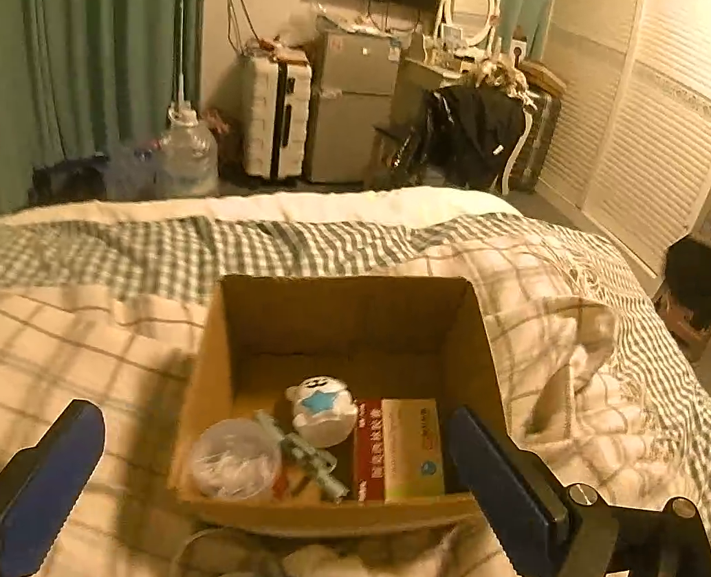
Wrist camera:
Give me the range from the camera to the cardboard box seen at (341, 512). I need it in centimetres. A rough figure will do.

Looks like 22 centimetres.

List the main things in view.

Open carton, small items inside it, bed, suitcase, fridge, large clear bottle, curtains, gripper fingers

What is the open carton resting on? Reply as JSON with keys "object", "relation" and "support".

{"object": "open carton", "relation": "on", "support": "bed"}

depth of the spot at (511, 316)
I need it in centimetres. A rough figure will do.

Around 43 centimetres.

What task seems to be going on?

Packing or unpacking a box

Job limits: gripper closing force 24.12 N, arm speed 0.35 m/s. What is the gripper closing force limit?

The gripper closing force limit is 24.12 N.

